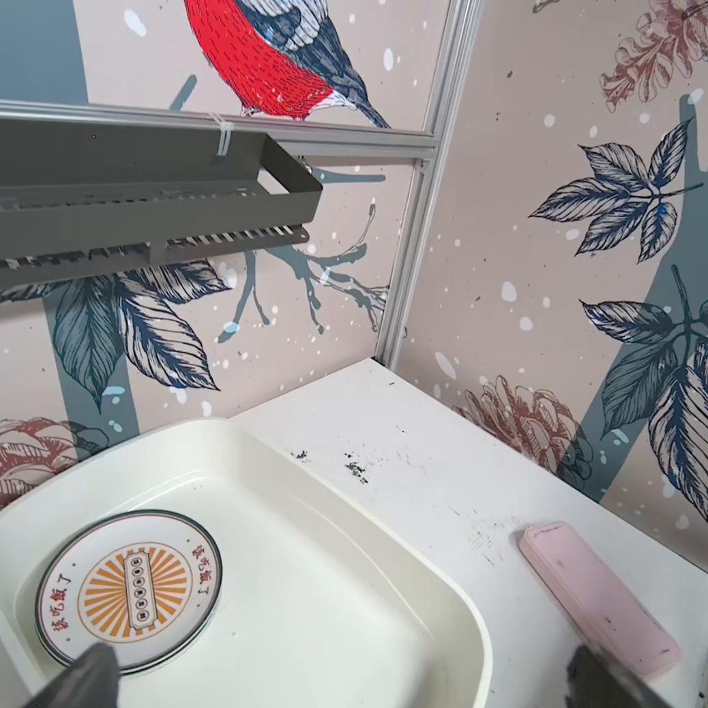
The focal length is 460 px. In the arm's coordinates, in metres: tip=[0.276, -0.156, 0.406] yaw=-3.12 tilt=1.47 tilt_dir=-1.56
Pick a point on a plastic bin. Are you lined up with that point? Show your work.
Plastic bin: at (314, 679)
Spot straight below the gripper: below the image
Gap right in the image ≈ 0.029 m
Gap up in the image ≈ 0.200 m
Image right, in the arm's axes = (cos(yaw), sin(yaw)) = (cos(-3.12), sin(-3.12)) = (-1.000, -0.022)
Image up, in the arm's axes = (-sin(yaw), cos(yaw)) = (0.022, -1.000)
Move = gap right · image right + gap up · image up = 0.029 · (-1.000, -0.022) + 0.200 · (0.022, -1.000) = (-0.025, -0.201) m
New position = tip + move = (0.276, -0.156) + (-0.025, -0.201) = (0.251, -0.357) m
Distance to move = √((-0.025)² + (-0.201)²) = 0.203 m
Lined up (within 0.02 m)? 0.203 ≥ 0.02, so no
